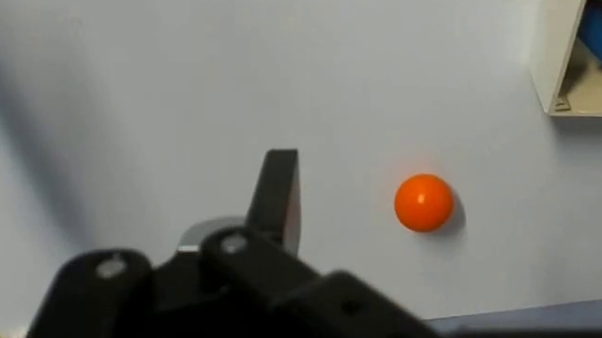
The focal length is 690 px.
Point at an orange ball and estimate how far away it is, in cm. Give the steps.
Pixel: (424, 204)
Edge pixels: (395, 203), (453, 203)
Size in pixels = 453 - 395 = 58 px
Actual size ≈ 5.0 cm
Depth = focal length × actual size / size in pixels = 690 × 5.0 / 58 = 59.5 cm
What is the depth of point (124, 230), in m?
0.649
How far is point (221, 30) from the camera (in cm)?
52.2
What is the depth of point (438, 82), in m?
0.552
